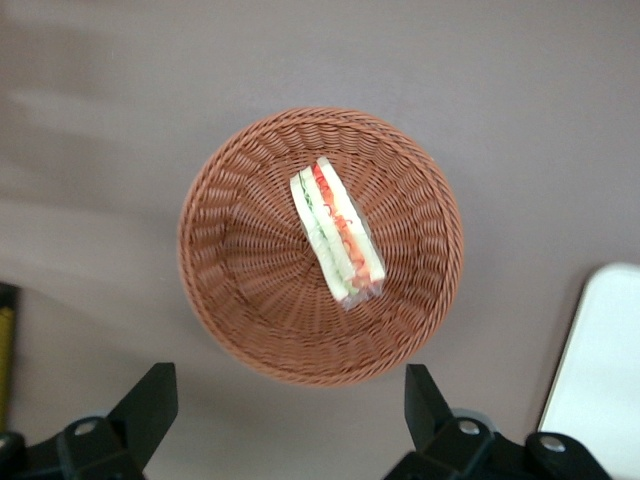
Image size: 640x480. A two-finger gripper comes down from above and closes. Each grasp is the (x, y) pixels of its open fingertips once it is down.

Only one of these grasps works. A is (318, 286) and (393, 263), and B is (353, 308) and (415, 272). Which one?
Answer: A

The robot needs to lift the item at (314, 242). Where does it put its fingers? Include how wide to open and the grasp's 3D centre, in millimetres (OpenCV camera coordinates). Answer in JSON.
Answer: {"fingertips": [[315, 269], [376, 230]], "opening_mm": 65, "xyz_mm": [20, 4, 347]}

